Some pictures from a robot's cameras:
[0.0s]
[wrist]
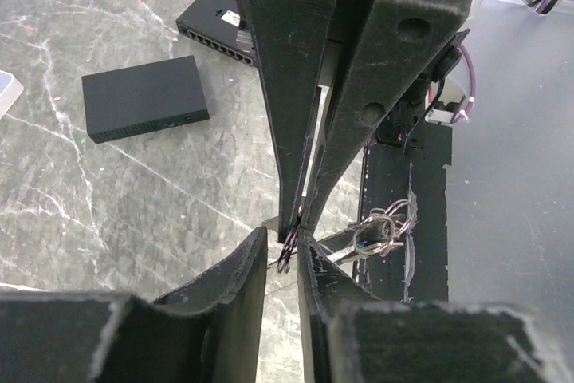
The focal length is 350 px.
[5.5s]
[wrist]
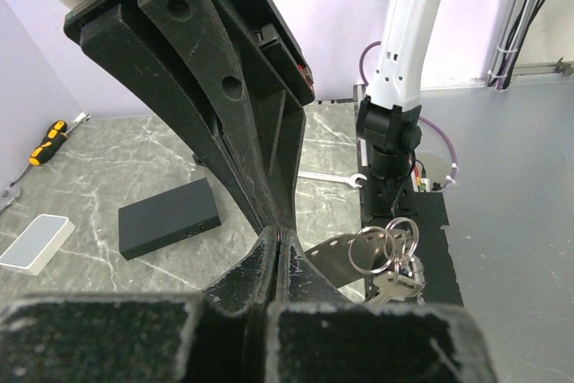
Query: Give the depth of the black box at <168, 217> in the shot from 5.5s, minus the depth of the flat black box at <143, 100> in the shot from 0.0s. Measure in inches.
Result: 3.5 inches.
